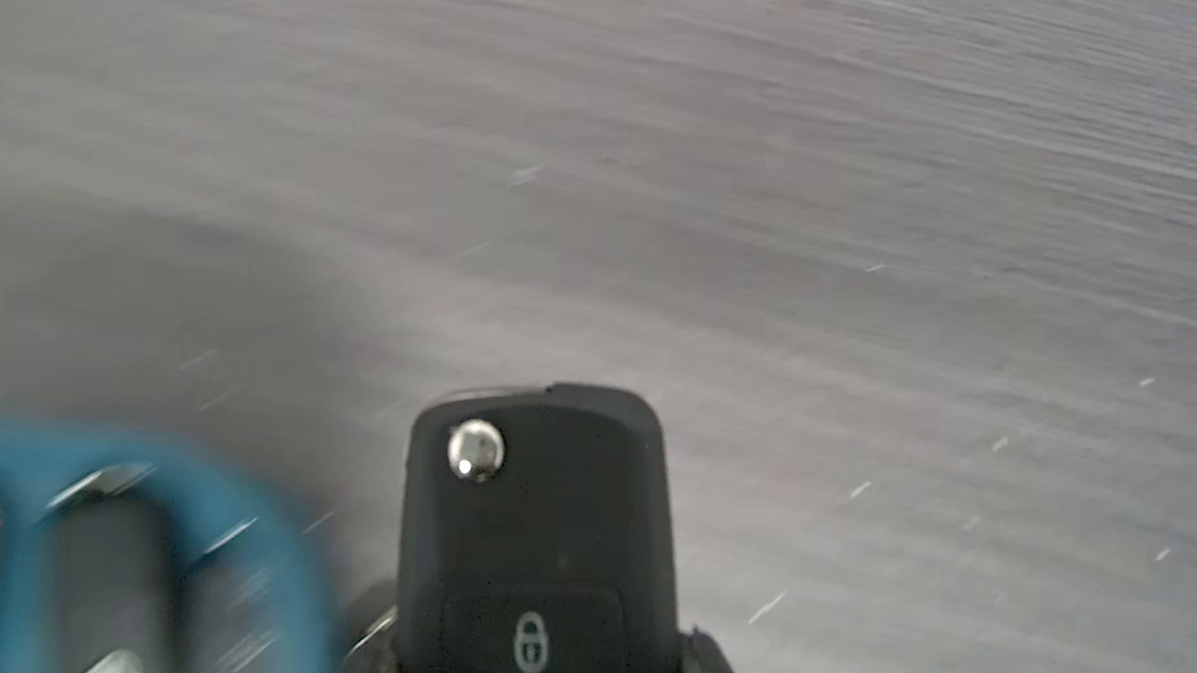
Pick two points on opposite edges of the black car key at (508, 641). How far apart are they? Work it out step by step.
Real span ~ 3.1 cm
Endpoints: (393, 641), (678, 641)
Span in pixels = 678 - 393 = 285 px
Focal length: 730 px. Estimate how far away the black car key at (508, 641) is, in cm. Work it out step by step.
Depth = focal length * real span / span in pixels = 730 * 3.1 / 285 = 7.9 cm
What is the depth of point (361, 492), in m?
0.215
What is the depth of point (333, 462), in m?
0.216
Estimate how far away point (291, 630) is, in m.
0.191
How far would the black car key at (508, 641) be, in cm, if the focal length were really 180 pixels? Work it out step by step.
Depth = focal length * real span / span in pixels = 180 * 3.1 / 285 = 2.0 cm
